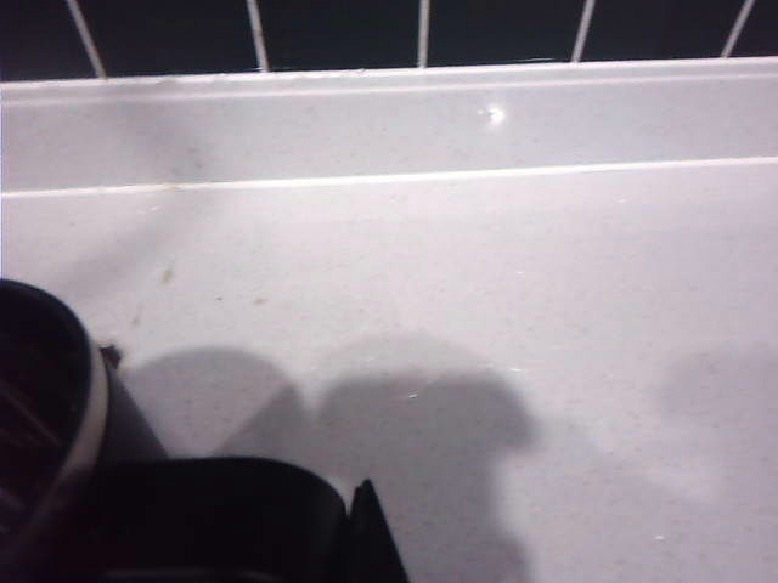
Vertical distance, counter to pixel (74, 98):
5.1 cm
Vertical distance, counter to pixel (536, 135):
2.4 cm
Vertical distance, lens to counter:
19.0 cm
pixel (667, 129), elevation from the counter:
2.4 cm
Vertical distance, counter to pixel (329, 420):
0.0 cm
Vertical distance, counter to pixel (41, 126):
4.1 cm
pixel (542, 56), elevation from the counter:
6.0 cm
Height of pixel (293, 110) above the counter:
4.3 cm
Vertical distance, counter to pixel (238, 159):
1.6 cm
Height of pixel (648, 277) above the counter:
0.0 cm
